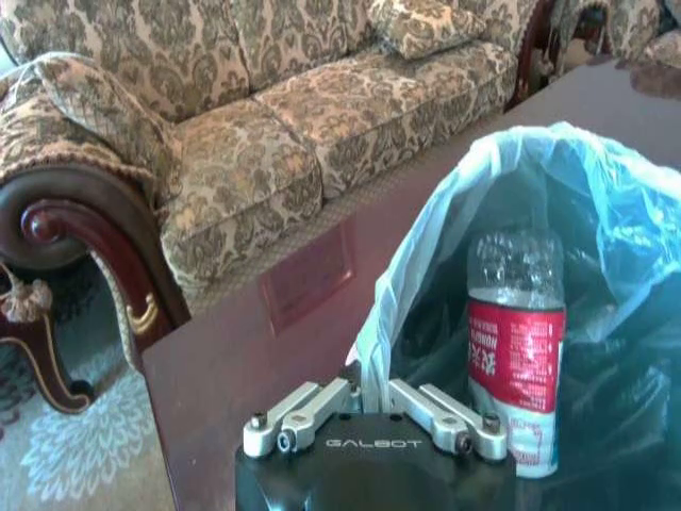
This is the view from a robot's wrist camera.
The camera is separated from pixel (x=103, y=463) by 1057mm.
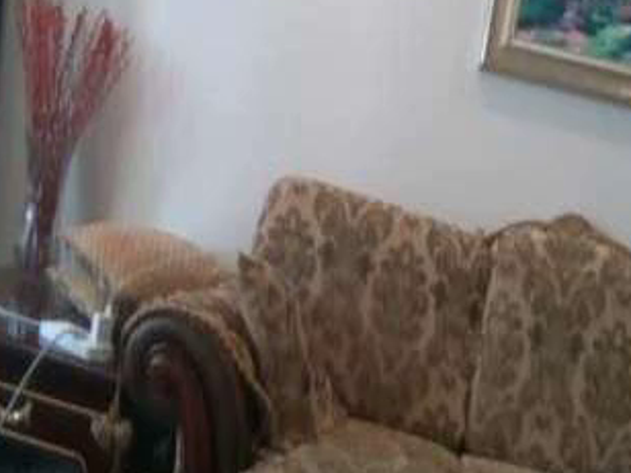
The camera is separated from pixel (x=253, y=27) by 2450mm.
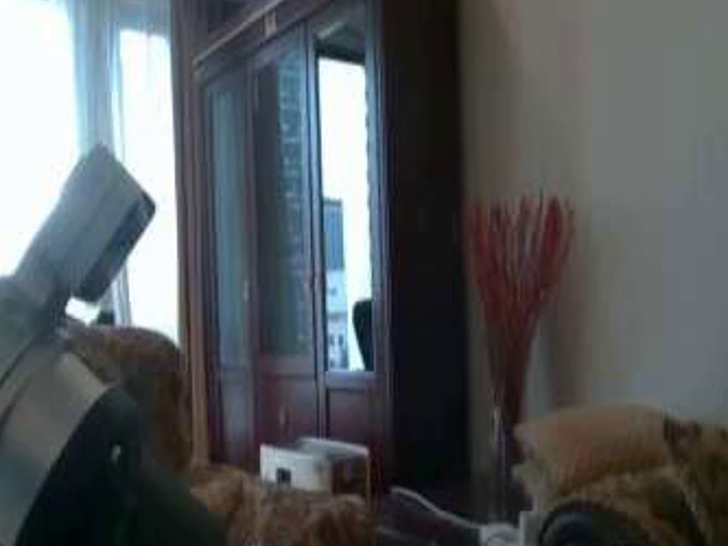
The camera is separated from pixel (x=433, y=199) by 2799mm.
